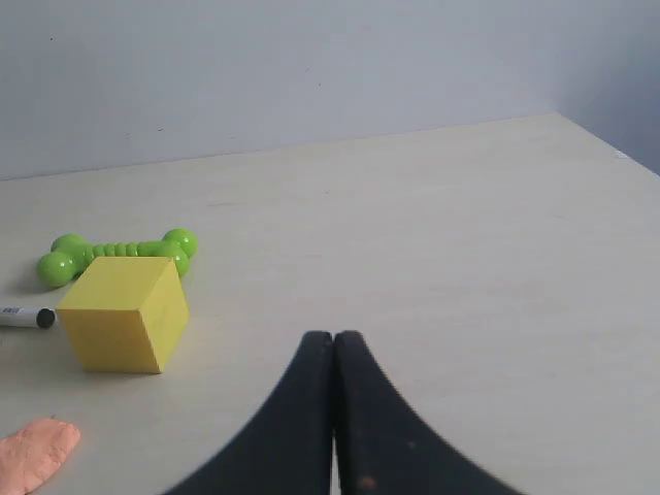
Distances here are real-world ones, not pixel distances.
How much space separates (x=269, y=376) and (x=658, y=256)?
33.1 cm

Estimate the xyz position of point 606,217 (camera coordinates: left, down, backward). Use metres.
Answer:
(-0.260, -0.008, -0.480)

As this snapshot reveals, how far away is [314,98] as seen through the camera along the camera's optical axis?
654mm

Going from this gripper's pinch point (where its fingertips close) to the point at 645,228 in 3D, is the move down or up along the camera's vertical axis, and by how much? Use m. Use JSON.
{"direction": "up", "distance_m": 0.032}

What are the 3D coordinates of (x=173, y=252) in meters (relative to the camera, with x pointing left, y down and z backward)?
(0.131, 0.022, -0.431)

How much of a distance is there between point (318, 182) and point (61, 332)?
303 mm

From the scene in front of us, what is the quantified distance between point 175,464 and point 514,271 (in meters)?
0.288

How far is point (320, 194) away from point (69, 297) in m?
0.290

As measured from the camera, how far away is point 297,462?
6.7 centimetres

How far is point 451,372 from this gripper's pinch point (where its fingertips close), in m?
0.236

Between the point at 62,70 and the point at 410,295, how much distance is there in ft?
1.599

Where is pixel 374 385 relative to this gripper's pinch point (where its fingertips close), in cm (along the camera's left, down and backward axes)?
(-0.6, -0.6, 3.1)

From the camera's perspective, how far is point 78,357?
1.128 ft

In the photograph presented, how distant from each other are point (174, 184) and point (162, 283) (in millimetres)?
284

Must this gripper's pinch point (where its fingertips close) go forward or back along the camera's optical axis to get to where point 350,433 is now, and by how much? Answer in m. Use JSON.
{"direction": "back", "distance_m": 0.045}

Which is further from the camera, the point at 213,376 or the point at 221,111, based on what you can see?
the point at 221,111

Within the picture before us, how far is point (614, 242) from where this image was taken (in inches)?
17.46

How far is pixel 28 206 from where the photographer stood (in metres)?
0.586

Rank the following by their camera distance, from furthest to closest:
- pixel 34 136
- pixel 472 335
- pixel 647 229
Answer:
pixel 34 136 → pixel 647 229 → pixel 472 335

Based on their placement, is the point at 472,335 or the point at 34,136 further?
the point at 34,136

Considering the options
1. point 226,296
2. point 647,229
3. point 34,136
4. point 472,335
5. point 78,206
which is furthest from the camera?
point 34,136

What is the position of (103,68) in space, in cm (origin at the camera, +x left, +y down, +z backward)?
(26.5, -18.6, -60.5)

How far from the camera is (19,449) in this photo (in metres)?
0.294

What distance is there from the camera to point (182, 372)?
34.8 centimetres

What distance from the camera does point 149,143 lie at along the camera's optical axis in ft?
2.167

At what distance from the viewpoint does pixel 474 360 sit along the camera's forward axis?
1.117 ft

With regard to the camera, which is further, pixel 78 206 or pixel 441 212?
pixel 78 206
